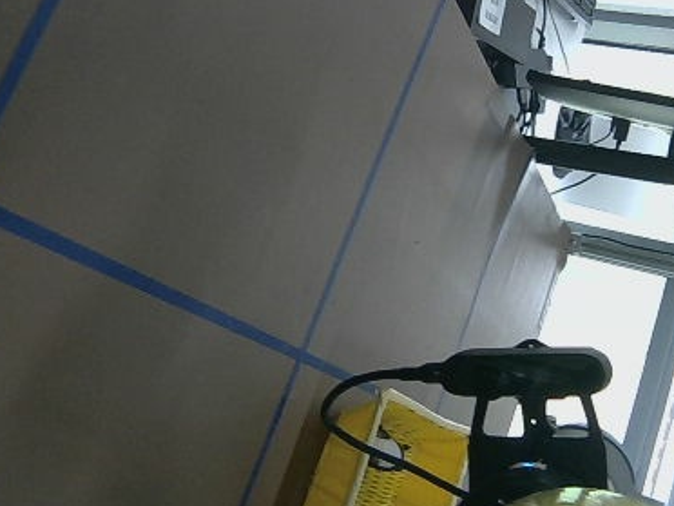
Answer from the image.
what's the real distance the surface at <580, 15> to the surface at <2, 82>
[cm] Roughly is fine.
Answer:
128 centimetres
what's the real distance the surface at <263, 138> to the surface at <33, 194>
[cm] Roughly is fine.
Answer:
20 centimetres
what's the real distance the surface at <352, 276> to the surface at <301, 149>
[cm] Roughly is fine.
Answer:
17 centimetres
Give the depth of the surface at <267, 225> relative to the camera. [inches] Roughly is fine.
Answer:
26 inches
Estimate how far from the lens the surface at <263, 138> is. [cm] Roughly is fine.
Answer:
63 centimetres
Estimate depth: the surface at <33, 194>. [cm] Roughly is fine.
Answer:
47 centimetres
